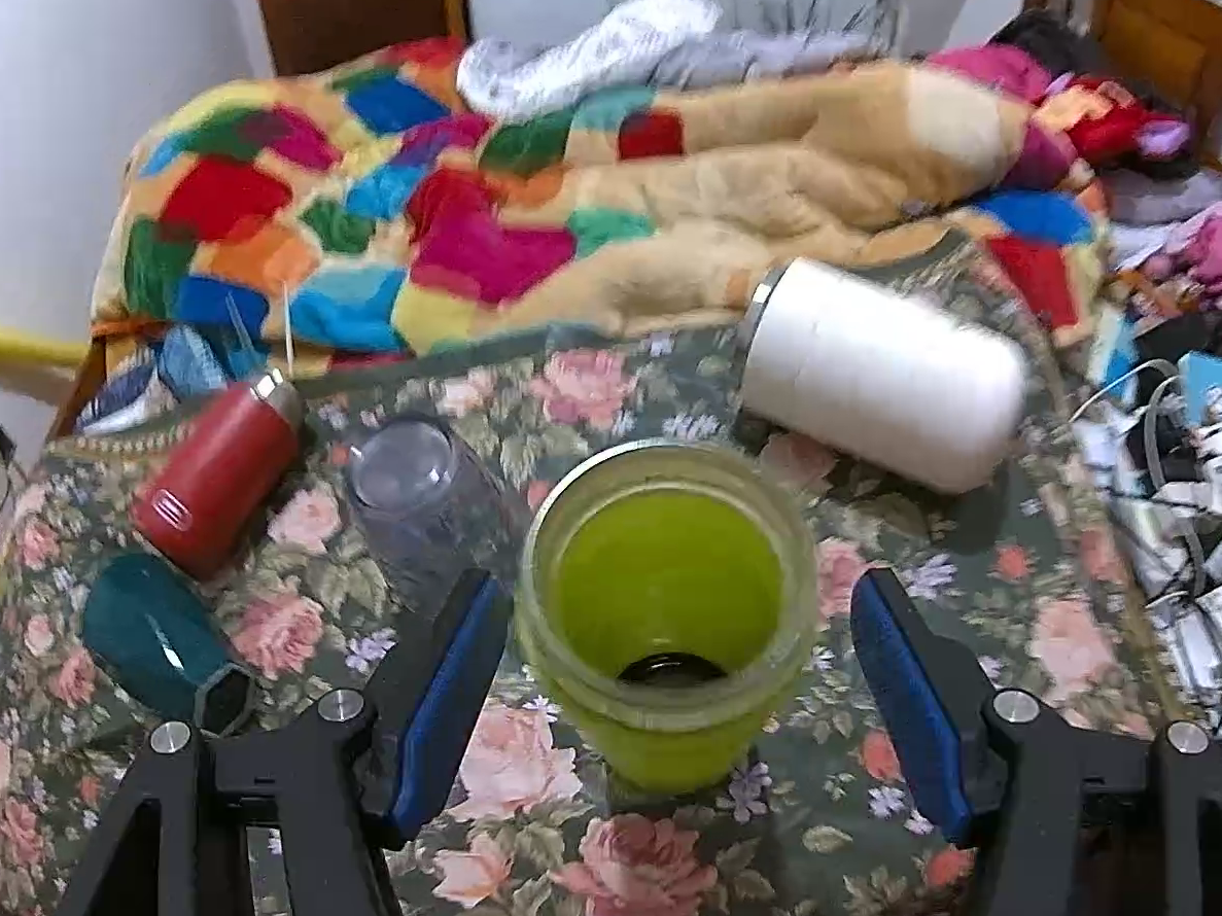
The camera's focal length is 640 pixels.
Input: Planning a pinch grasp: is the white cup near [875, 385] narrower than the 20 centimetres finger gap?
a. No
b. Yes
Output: b
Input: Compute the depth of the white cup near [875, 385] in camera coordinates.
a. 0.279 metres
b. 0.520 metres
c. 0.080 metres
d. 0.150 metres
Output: a
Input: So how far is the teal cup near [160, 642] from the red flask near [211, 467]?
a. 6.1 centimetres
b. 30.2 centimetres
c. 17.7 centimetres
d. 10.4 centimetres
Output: d
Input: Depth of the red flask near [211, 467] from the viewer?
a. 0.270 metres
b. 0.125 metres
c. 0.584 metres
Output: a
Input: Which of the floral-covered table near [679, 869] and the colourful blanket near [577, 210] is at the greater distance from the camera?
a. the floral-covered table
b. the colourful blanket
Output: b
